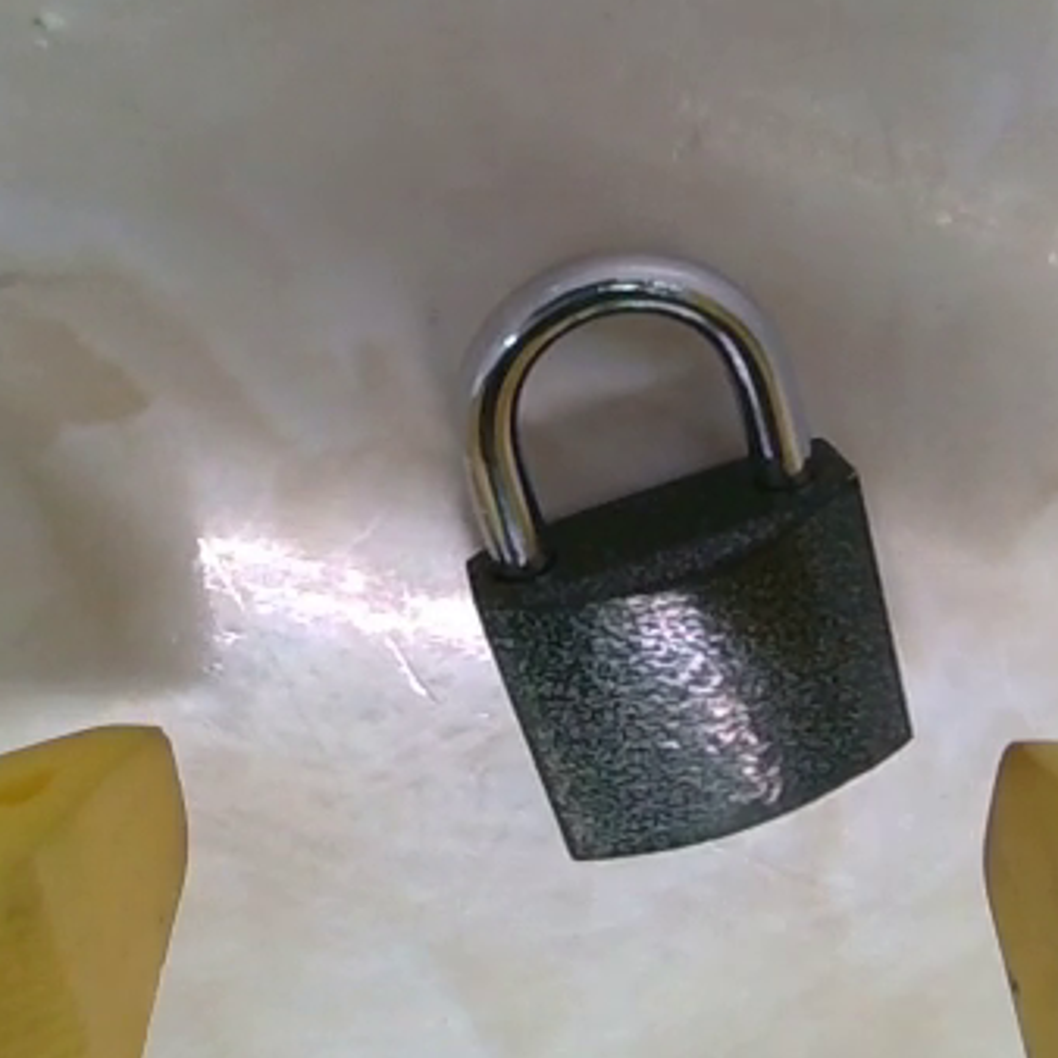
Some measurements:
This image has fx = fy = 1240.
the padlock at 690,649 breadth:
33 millimeters.
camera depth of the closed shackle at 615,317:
99 millimeters.
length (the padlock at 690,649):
50 millimeters.
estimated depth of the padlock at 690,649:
99 millimeters.
